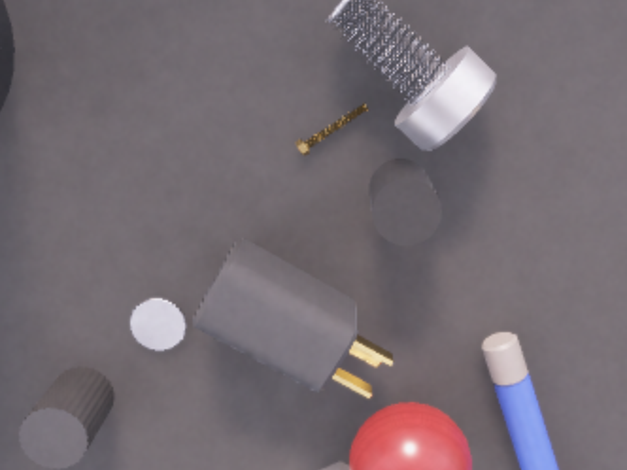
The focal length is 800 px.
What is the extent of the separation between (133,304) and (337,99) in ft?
0.31

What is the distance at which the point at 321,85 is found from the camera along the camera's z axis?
0.24 metres

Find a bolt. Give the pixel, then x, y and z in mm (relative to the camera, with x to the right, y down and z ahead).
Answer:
[329, 131], at (5, -32, 246)

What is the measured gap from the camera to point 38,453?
0.821 feet

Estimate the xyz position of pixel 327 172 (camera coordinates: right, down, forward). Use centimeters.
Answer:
(0.5, -2.0, 25.3)

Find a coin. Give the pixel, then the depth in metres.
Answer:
(157,323), 0.267 metres

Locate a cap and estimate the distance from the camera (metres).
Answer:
[67,418], 0.247 metres

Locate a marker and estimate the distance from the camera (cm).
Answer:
[535,455], 26.3 cm

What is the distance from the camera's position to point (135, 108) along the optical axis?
250mm

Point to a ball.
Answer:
(410, 465)

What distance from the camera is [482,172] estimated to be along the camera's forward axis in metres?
0.25

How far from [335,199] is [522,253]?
0.06 m

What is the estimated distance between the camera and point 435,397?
272 mm

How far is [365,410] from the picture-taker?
27.5 centimetres

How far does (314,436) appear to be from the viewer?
0.28 m

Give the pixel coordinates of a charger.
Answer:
(286, 319)

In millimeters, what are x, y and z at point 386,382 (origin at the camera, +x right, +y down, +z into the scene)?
(25, 50, 271)

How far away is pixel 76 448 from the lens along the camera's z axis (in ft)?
0.82
